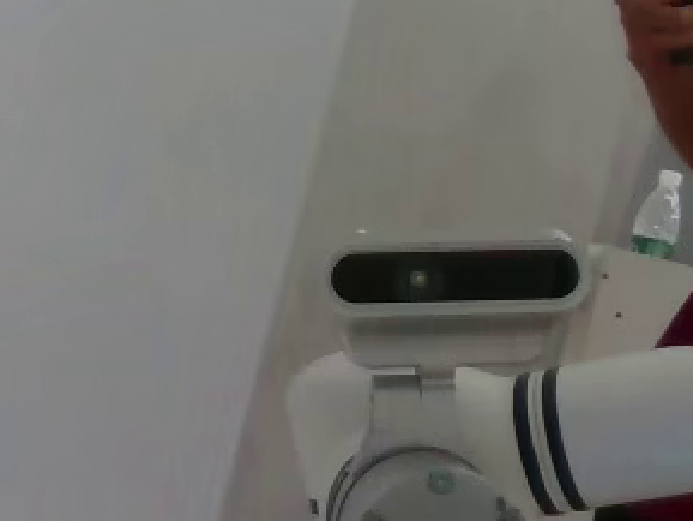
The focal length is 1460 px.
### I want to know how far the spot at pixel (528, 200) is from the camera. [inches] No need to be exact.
About 83 in.

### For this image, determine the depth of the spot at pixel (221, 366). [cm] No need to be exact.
Close to 93 cm.

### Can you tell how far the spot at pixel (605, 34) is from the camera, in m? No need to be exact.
Close to 2.08 m.

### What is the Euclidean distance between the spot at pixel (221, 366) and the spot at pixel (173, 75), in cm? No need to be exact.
Straight line: 19 cm.

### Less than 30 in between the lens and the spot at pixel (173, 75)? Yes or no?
no

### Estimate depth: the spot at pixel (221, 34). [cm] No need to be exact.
Looks like 91 cm.

